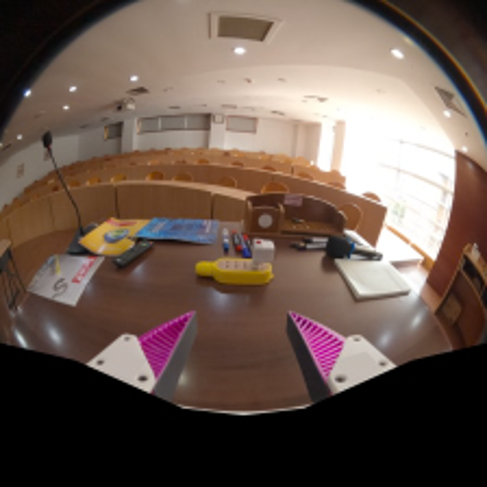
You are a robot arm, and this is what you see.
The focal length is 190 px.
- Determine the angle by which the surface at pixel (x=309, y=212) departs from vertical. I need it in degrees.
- 2 deg
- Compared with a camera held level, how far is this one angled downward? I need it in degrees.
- 28 deg
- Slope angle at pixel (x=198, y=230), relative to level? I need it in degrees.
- 2 deg
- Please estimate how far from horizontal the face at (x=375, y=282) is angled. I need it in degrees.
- 2 deg
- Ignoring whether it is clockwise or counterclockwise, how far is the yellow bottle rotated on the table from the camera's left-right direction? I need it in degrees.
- 3 deg
